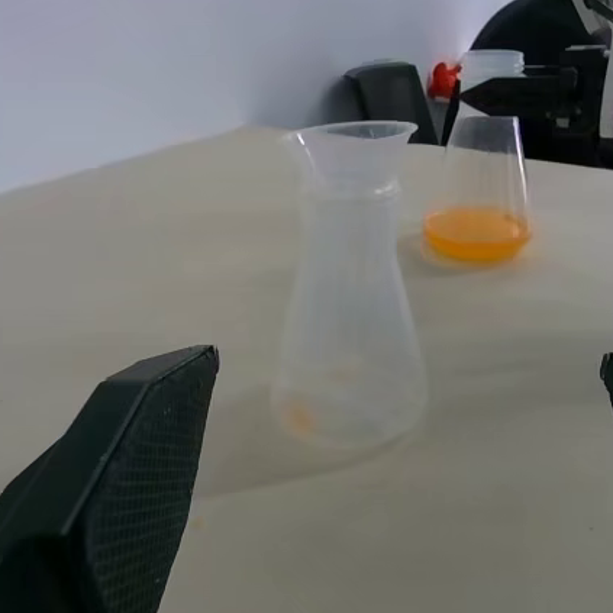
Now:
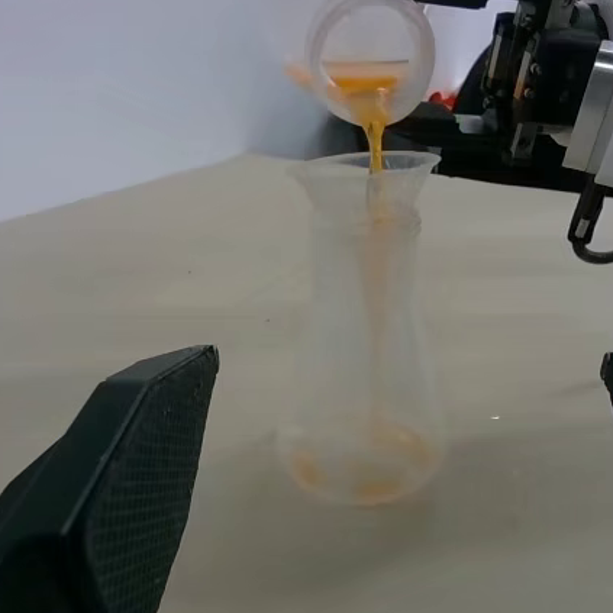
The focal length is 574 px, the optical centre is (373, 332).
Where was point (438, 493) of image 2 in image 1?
[419, 441]
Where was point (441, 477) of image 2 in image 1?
[423, 427]
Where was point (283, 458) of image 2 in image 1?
[275, 408]
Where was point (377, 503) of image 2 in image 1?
[361, 449]
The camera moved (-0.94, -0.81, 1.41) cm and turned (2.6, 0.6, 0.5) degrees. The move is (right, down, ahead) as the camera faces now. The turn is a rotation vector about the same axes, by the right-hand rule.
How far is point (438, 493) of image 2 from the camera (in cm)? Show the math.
Same point in image 1: (419, 441)
Lens distortion: small
Corrected for the turn = (419, 441) rotated by (-2.6, -0.6, -0.5) degrees = (414, 468)
Shift in y = 468 - 493 = -25 px
Pixels from centre = 468 - 332 = 136 px
Depth = (focal length * move down - pixels from centre * move ahead) / shift = (574 * (-0.81) - 136 * 1.41) / (-25) = (-464.94 - 191.76) / (-25) = -656.7 / (-25) = 26.3 cm
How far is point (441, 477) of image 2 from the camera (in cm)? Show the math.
Same point in image 1: (423, 427)
Lens distortion: small
Corrected for the turn = (423, 427) rotated by (-2.6, -0.6, -0.5) degrees = (418, 453)
Shift in y = 453 - 477 = -24 px
Pixels from centre = 453 - 332 = 121 px
Depth = (focal length * move down - pixels from centre * move ahead) / shift = (574 * (-0.81) - 121 * 1.41) / (-24) = (-464.94 - 170.61) / (-24) = -635.55 / (-24) = 26.5 cm
